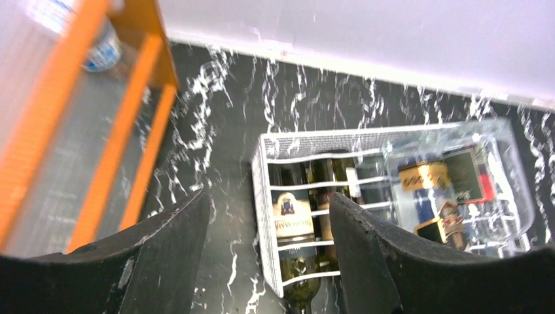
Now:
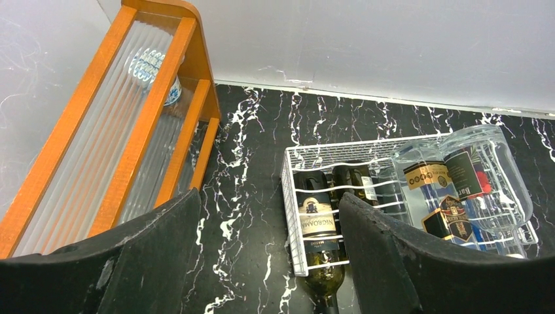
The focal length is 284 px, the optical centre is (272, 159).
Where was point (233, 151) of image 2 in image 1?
[195, 129]
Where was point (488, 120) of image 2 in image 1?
[476, 106]
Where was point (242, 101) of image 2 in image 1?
[206, 65]
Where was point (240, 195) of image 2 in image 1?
[201, 183]
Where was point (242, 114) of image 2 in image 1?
[206, 83]
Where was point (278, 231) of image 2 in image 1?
[246, 228]
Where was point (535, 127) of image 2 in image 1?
[519, 117]
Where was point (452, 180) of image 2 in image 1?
[451, 182]
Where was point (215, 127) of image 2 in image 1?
[171, 98]
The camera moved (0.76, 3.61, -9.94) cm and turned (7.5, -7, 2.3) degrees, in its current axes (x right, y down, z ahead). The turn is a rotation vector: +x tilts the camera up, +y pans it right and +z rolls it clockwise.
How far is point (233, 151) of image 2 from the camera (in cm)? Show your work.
Match in image 1: (195, 129)
Lens distortion: small
With the camera's turn undone = (195, 129) rotated by (-7.5, 7, -2.3) degrees = (231, 169)
Shift in y = 169 - 151 = 18 px
Pixels from centre = 169 - 159 = 10 px
Depth = (focal length * move down - pixels from centre * move ahead) / shift = (284 * 3.61 - 10 * (-9.94)) / 18 = (1025.24 - (-99.4)) / 18 = 1124.64 / 18 = 62.5 cm
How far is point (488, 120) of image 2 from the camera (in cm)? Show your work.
Match in image 1: (476, 106)
Lens distortion: small
With the camera's turn undone = (476, 106) rotated by (-7.5, 7, -2.3) degrees = (527, 131)
Shift in x = 527 - 488 = 39 px
Pixels from centre = 527 - 272 = 255 px
Depth = (focal length * move right - pixels from centre * move ahead) / shift = (284 * 0.76 - 255 * (-9.94)) / 39 = (215.84 - (-2534.7)) / 39 = 2750.54 / 39 = 70.5 cm
